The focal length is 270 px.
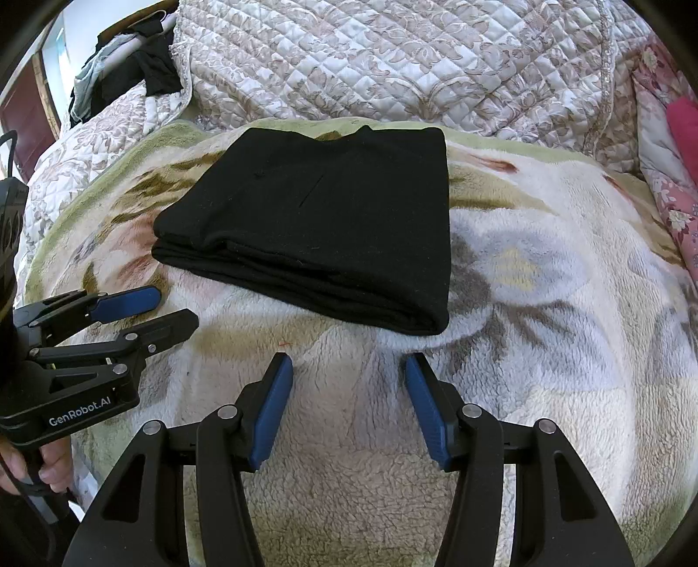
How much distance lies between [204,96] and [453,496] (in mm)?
652

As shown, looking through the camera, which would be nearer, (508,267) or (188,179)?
(508,267)

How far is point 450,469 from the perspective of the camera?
0.06 meters

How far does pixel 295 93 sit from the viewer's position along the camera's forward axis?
0.36 metres

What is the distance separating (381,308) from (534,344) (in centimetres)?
8.5

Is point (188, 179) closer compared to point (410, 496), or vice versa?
point (410, 496)

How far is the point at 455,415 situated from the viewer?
0.07 metres

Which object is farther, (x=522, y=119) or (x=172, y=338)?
(x=522, y=119)

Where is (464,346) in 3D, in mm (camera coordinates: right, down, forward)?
(58, 27, 122)

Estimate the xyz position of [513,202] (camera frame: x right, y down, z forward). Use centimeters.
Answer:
(13.2, -7.1, 17.4)

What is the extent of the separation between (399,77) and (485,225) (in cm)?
29.3

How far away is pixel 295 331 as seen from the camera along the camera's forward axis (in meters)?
0.14

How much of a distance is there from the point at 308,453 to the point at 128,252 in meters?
0.29

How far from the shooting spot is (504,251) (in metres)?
0.16

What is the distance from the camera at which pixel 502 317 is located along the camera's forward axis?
12.9cm

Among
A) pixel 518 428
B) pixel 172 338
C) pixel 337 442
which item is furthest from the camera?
pixel 172 338

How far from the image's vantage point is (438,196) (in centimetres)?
15.5

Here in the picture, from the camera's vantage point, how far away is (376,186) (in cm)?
16.7

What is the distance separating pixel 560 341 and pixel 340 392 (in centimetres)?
11.9

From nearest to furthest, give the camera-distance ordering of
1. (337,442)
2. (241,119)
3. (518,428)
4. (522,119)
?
1. (518,428)
2. (337,442)
3. (522,119)
4. (241,119)

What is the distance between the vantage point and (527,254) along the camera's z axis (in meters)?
0.15

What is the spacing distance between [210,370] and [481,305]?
0.15 metres

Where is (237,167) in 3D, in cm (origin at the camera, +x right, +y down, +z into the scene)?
(-9.6, -11.0, 20.5)
